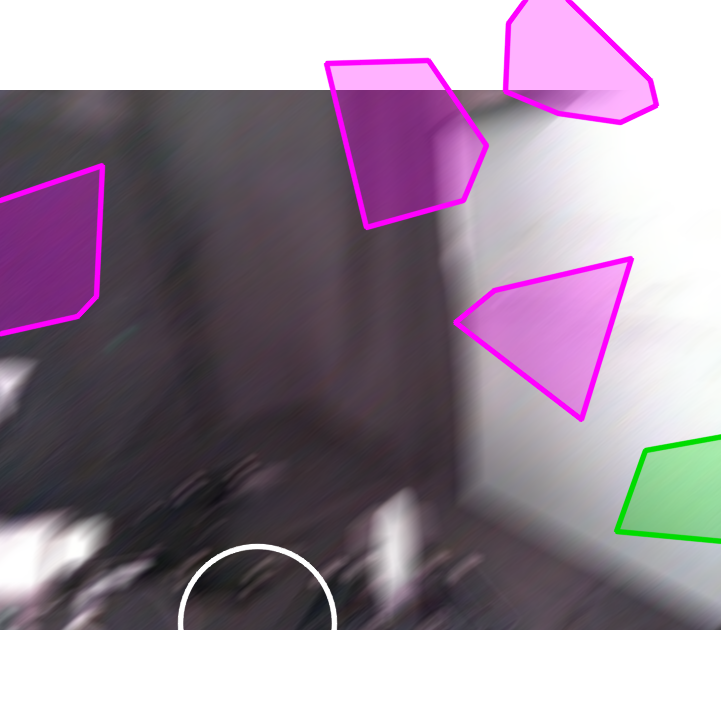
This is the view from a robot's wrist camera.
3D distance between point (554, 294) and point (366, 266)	0.32m
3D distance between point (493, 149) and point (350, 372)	0.46m
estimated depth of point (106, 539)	0.30m
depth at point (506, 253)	0.74m
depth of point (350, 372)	0.86m
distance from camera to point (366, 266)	0.81m
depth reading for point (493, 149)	0.71m
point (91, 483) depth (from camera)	0.65m
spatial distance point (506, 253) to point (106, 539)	0.68m
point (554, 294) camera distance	0.69m
